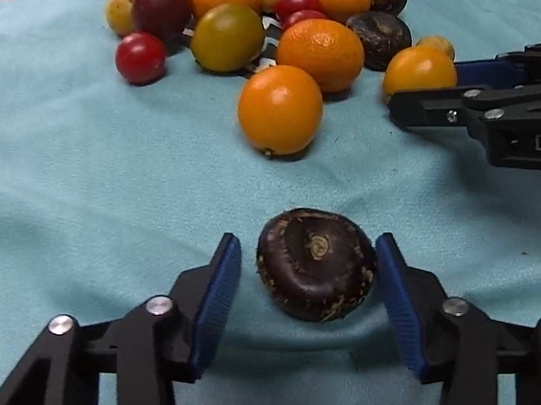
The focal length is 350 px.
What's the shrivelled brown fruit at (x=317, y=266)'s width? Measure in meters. 0.040
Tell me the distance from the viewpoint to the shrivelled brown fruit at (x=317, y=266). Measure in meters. 0.109
